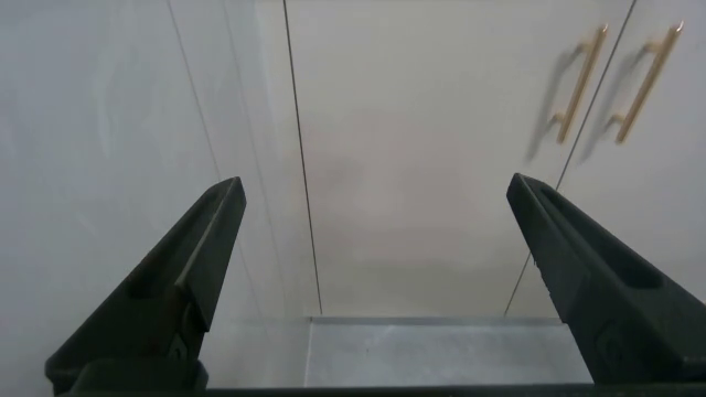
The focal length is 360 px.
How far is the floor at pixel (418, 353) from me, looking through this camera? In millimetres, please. I'd say 811 mm.
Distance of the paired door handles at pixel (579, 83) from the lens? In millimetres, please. Somewhere near 437 mm.
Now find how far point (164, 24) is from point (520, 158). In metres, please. Best guess: 0.477 m.
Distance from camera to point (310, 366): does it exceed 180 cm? no
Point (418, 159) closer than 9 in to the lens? no
